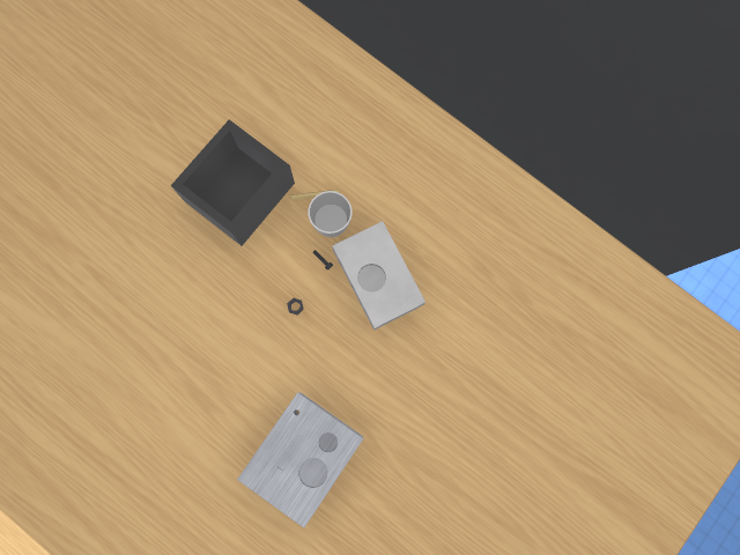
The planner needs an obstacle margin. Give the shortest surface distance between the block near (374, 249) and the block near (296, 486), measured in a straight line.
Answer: 9.9 cm
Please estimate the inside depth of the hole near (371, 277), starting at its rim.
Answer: 0.7 cm
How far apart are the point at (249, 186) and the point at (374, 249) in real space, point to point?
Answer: 15.8 cm
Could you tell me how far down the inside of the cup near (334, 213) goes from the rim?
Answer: 3.1 cm
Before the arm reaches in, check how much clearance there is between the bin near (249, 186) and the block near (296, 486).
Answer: 17.4 cm
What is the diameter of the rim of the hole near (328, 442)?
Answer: 1.9 cm
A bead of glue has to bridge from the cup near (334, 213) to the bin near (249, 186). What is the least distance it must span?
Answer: 3.6 cm
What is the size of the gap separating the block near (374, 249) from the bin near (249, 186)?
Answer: 8.2 cm
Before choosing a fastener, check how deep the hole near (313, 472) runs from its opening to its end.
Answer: 0.7 cm
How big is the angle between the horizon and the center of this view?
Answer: 79 degrees
